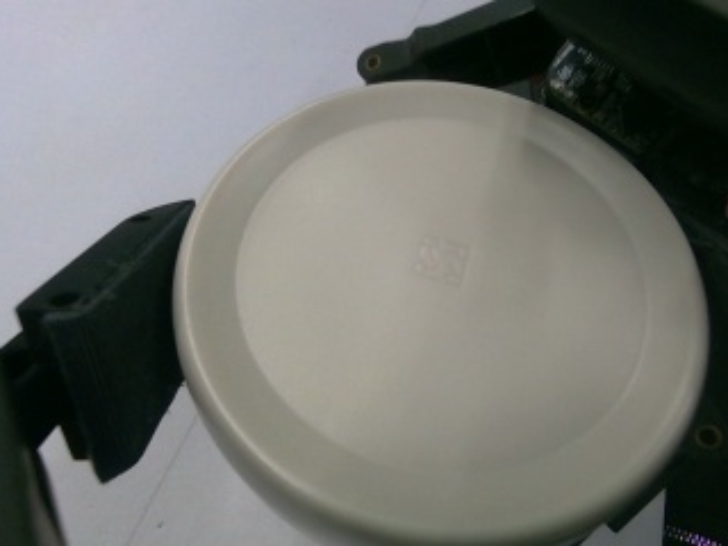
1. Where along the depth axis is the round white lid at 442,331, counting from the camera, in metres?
0.072
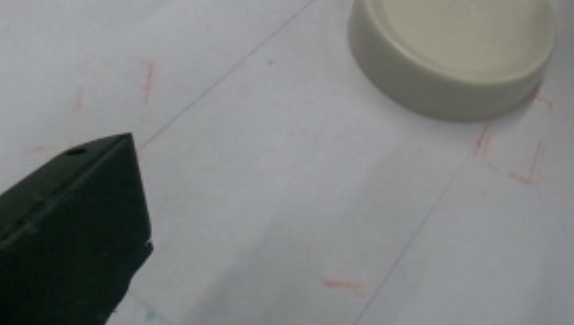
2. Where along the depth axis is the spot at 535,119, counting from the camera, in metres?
0.171
